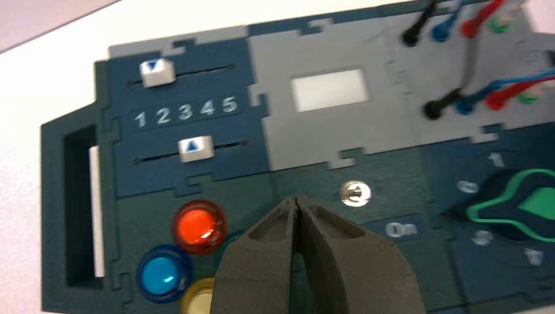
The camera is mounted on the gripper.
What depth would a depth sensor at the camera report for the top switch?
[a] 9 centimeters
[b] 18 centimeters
[b] 18 centimeters
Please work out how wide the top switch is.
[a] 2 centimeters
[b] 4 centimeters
[a] 2 centimeters
